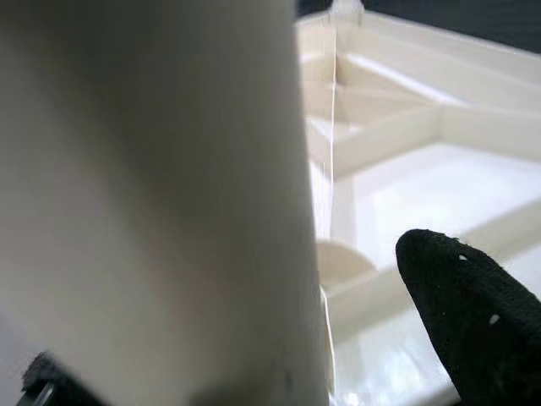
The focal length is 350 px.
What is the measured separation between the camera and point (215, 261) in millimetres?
59

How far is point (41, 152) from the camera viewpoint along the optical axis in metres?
0.047

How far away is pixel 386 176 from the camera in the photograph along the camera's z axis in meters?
0.240

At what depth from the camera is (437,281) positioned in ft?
0.257

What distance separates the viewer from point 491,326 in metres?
0.062

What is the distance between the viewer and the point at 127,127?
4.6cm

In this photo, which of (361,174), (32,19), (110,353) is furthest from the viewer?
(361,174)

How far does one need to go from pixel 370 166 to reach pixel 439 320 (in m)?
0.184

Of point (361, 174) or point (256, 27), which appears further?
point (361, 174)

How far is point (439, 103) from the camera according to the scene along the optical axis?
25.8 cm

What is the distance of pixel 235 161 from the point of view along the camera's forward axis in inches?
2.17

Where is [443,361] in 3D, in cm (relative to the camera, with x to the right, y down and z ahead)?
(3.8, 3.5, 7.5)

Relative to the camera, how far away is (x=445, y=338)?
7.4 cm

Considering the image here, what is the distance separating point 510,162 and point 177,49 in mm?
263

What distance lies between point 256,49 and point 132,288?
0.044 metres

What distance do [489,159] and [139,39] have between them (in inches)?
10.42

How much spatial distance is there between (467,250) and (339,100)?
0.244 meters

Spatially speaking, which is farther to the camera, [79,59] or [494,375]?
[494,375]

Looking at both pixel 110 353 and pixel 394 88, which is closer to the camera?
pixel 110 353

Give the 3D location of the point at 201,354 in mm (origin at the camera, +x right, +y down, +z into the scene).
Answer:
(-13, 28, 62)

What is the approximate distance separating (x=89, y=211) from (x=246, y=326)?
0.034 m

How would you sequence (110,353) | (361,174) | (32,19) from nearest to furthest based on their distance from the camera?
1. (32,19)
2. (110,353)
3. (361,174)

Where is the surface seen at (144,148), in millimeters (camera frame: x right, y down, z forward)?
(-18, -8, 48)
